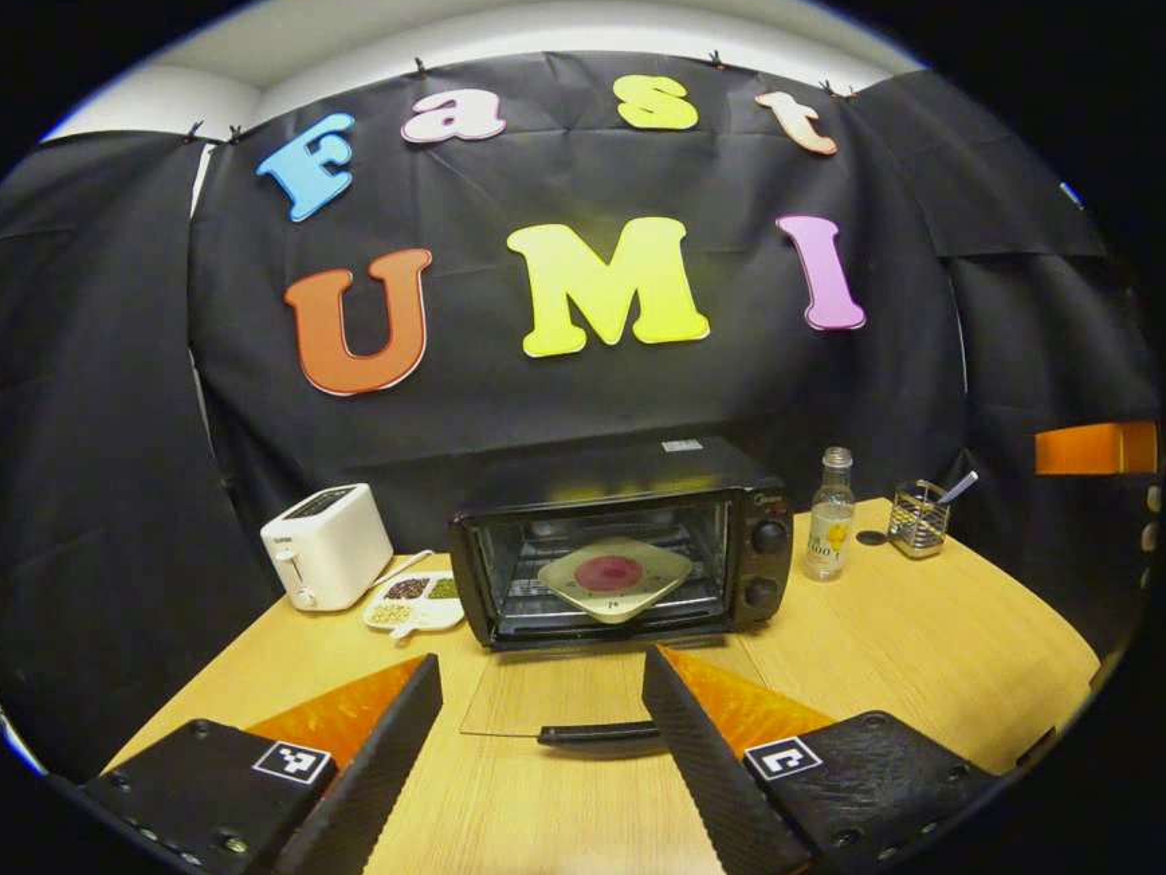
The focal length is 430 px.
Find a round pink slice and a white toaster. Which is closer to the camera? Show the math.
Round pink slice: at (607, 573), depth ≈ 44.1 cm
White toaster: at (326, 540), depth ≈ 52.2 cm
Comparison: 44.1 < 52.2
Closer to the camera: round pink slice
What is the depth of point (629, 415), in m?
0.70
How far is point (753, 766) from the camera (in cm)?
6.0
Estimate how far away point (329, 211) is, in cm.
62.9
